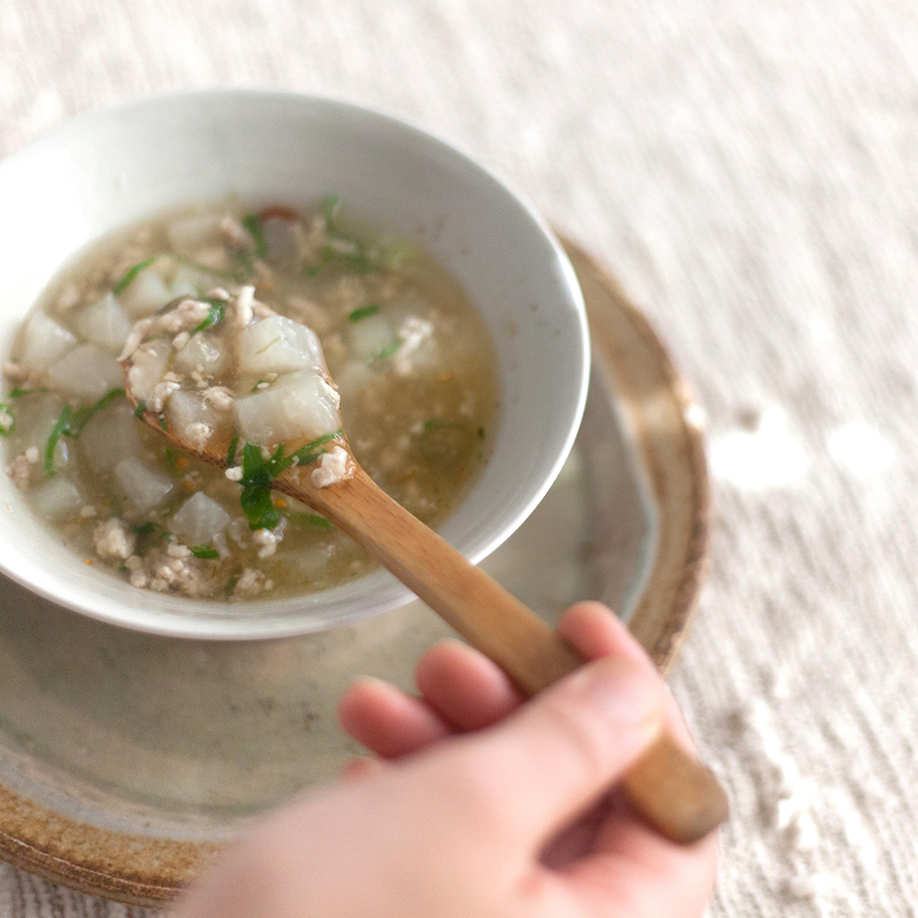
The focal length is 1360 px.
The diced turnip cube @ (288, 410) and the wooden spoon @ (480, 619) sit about 6.9 cm from each other.
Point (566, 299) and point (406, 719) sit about 10.5 cm from each other.
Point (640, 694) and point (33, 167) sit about 18.4 cm from each other.
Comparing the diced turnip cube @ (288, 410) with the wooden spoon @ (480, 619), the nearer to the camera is the wooden spoon.
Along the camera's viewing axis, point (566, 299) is 29.9 cm out.
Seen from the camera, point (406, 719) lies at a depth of 24.2 cm.
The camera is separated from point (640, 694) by 22.0 cm.
